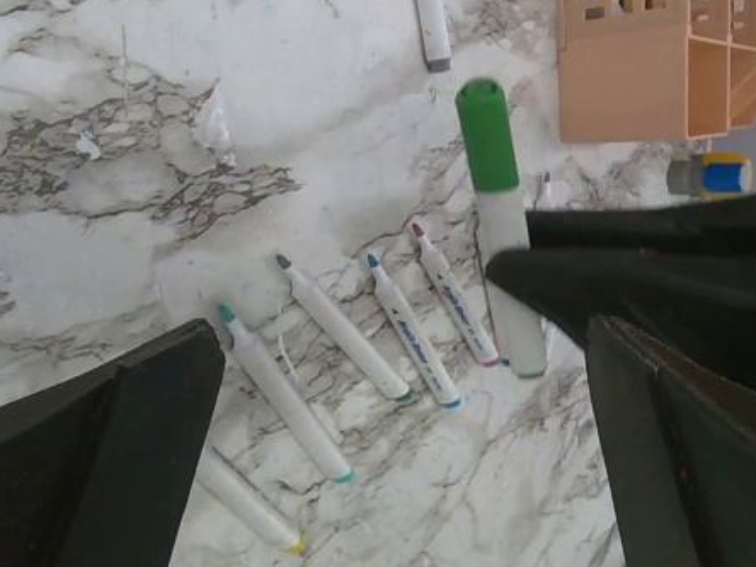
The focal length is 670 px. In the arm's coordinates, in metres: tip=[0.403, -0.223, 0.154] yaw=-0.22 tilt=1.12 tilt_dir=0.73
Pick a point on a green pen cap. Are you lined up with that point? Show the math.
Green pen cap: pixel (482, 99)
Where the gripper would land if lowered straight down: (117, 290)
Error right in the image ≈ 0.026 m
Error up in the image ≈ 0.054 m
Image right, in the arm's axes = (cos(yaw), sin(yaw)) = (cos(-0.22), sin(-0.22)) = (0.976, -0.218)
Image up, in the arm's axes = (-sin(yaw), cos(yaw)) = (0.218, 0.976)
Move = error right * image right + error up * image up = 0.026 * (0.976, -0.218) + 0.054 * (0.218, 0.976) = (0.037, 0.047) m
Goal = tip + move = (0.403, -0.223) + (0.037, 0.047) = (0.440, -0.176) m
Length of the move = sqrt(0.037^2 + 0.047^2) = 0.060 m
Lined up (within 0.02 m)? 0.060 >= 0.02, so no
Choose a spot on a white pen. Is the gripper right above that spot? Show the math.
White pen: pixel (399, 312)
Where the gripper would land if lowered straight down: (117, 290)
Error right in the image ≈ 0.138 m
Error up in the image ≈ -0.023 m
Image right, in the arm's axes = (cos(yaw), sin(yaw)) = (cos(-0.22), sin(-0.22)) = (0.976, -0.218)
Image up, in the arm's axes = (-sin(yaw), cos(yaw)) = (0.218, 0.976)
Move = error right * image right + error up * image up = 0.138 * (0.976, -0.218) + (-0.023) * (0.218, 0.976) = (0.130, -0.053) m
Goal = tip + move = (0.403, -0.223) + (0.130, -0.053) = (0.533, -0.276) m
Length of the move = sqrt(0.130^2 + (-0.053)^2) = 0.140 m
Lined up (within 0.02 m)? 0.140 >= 0.02, so no
